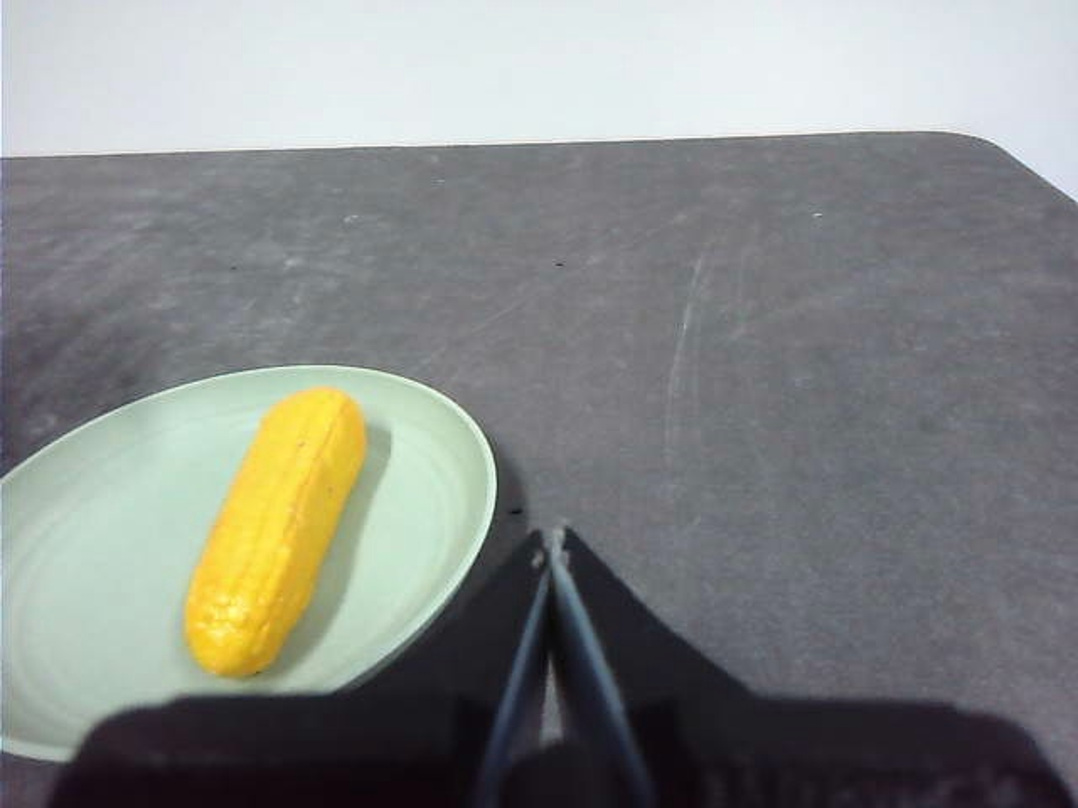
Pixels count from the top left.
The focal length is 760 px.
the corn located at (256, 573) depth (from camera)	0.239 meters.
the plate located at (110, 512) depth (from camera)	0.314 meters.
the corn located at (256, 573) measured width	0.038 meters.
